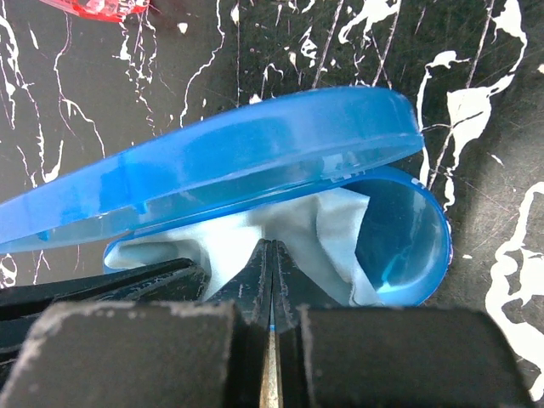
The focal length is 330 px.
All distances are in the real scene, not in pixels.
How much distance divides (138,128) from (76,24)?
0.06m

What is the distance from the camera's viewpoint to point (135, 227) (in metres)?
0.14

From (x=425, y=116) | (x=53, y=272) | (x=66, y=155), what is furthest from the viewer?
(x=53, y=272)

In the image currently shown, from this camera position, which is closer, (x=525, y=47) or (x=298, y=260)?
(x=525, y=47)

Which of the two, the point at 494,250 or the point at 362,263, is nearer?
the point at 494,250

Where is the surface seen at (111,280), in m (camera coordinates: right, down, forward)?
(-0.069, 0.030, 0.138)

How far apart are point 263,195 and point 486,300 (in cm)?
9.4

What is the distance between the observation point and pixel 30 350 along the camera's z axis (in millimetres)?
31

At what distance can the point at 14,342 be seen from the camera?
93 mm

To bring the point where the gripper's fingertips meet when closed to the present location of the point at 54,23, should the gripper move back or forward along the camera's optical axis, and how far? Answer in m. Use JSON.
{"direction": "forward", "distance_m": 0.027}

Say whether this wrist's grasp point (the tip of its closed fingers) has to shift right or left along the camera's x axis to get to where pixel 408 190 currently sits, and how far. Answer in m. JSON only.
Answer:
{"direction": "right", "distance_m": 0.051}

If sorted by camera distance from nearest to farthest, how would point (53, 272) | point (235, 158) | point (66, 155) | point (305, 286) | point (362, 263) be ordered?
point (235, 158) < point (305, 286) < point (362, 263) < point (66, 155) < point (53, 272)

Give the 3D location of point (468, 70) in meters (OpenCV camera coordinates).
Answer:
(0.064, -0.046, 0.109)

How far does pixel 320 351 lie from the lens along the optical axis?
3.1 cm

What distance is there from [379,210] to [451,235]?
0.090ft

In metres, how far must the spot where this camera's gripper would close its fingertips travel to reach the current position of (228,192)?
0.04

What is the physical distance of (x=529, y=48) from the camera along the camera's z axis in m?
0.10

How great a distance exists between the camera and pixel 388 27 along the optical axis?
11.6cm

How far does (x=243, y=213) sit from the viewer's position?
0.14 m

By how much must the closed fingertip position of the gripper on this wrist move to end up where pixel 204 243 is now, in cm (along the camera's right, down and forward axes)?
(-3.2, -0.2, 1.0)

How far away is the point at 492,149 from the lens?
0.11m

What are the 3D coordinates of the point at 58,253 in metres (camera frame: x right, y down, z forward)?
(-0.147, 0.031, 0.223)

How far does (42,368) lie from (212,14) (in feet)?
0.48

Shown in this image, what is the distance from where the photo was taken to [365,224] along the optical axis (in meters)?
0.14

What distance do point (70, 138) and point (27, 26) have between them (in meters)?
0.06

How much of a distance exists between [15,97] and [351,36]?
0.671 ft

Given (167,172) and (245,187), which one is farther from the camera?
(245,187)
